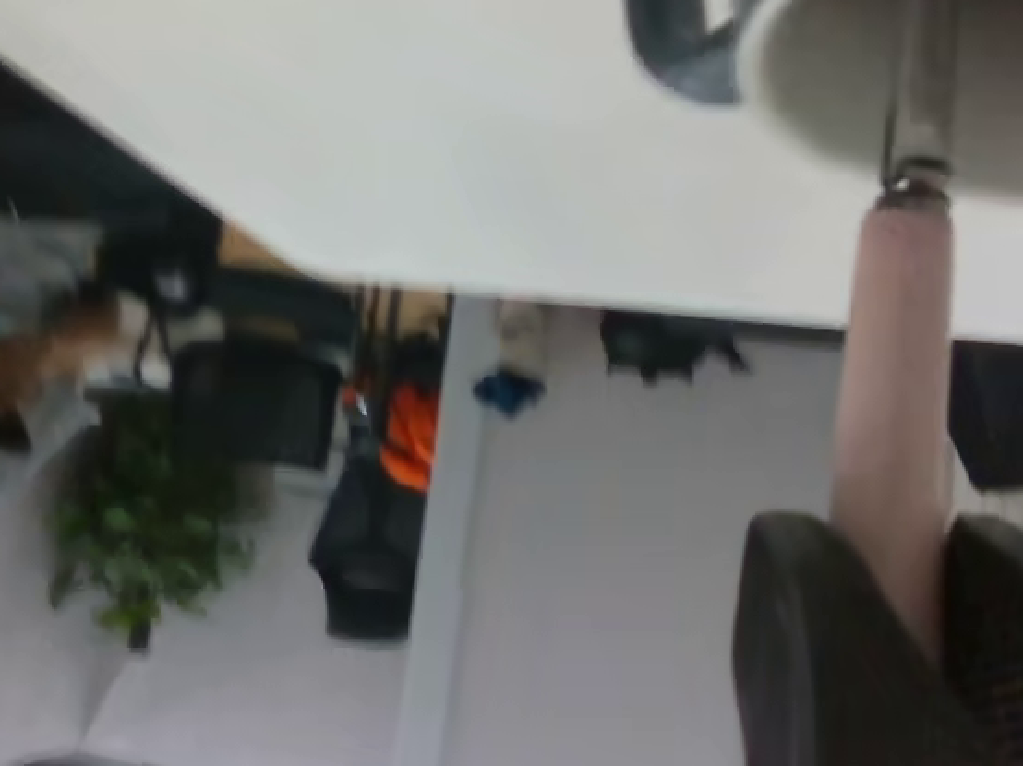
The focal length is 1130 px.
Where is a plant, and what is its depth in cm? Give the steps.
Position in the image: (148, 530)
Opposite edges: (68, 482), (235, 569)
Size in pixels = √((235 − 68)² + (569 − 482)²) = 188 px
True size ≈ 70.9 cm
Depth = focal length × true size / size in pixels = 1130 × 70.9 / 188 = 426.2 cm
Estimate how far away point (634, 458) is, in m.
1.354
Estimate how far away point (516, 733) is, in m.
1.362
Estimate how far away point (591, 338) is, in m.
1.393
